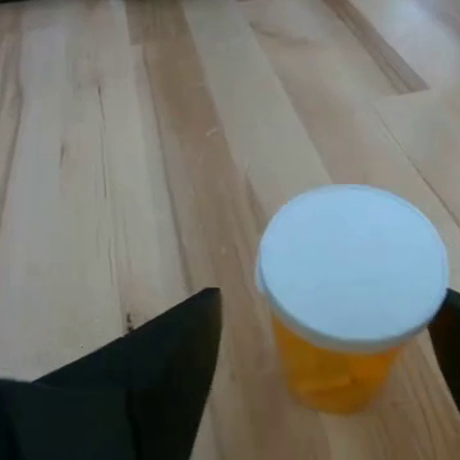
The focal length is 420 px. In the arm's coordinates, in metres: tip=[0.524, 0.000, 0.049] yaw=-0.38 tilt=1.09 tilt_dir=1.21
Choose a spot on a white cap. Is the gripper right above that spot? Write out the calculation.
White cap: pixel (352, 266)
Where the gripper would land: (328, 306)
Gap right in the picture ≈ 0.005 m
Gap up in the picture ≈ -0.001 m
Picture right, in the arm's axes = (cos(yaw), sin(yaw)) = (cos(-0.38), sin(-0.38)) = (0.929, -0.371)
Picture up, in the arm's axes = (-sin(yaw), cos(yaw)) = (0.371, 0.929)
Move = gap right × picture right + gap up × picture up = 0.005 × (0.929, -0.371) + (-0.001) × (0.371, 0.929) = (0.004, -0.003) m
New position = tip + move = (0.524, 0.000) + (0.004, -0.003) = (0.528, -0.003) m
Length of the move = √(0.004² + (-0.003)²) = 0.005 m
Lined up (within 0.02 m)? 0.005 < 0.02, so yes
